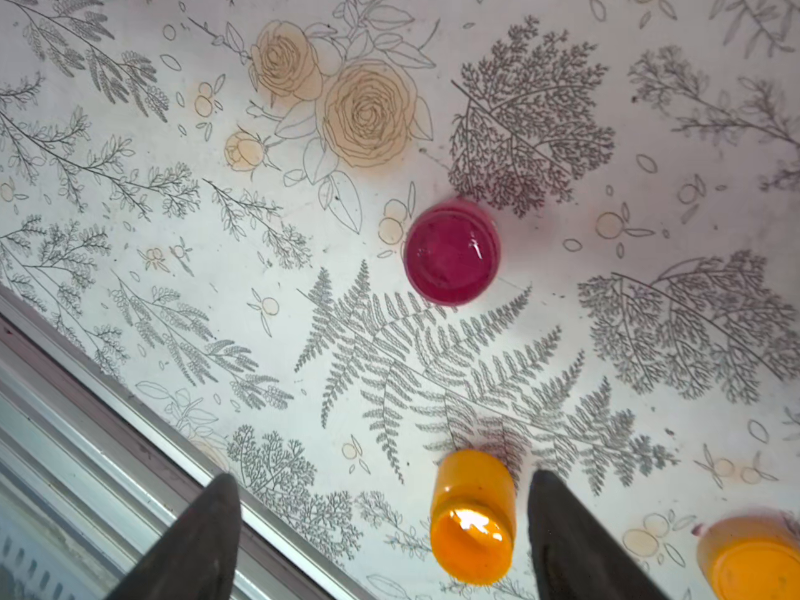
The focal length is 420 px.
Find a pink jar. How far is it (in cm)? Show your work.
Pixel: (451, 253)
Opposite edges: (417, 217), (488, 288)
Apparent size = sqrt((488 - 417)^2 + (288 - 217)^2) = 100 px
Physical size: about 3.1 cm
Depth = focal length * physical size / apparent size = 420 * 3.1 / 100 = 13.0 cm
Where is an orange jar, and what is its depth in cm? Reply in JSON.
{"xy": [474, 519], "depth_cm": 15.3}
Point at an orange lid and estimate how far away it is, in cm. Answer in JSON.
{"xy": [759, 572], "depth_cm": 15.4}
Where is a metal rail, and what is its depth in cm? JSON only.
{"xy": [47, 360], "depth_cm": 22.0}
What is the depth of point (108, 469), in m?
0.229
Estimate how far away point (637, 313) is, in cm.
15.5
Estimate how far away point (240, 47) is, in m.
0.164
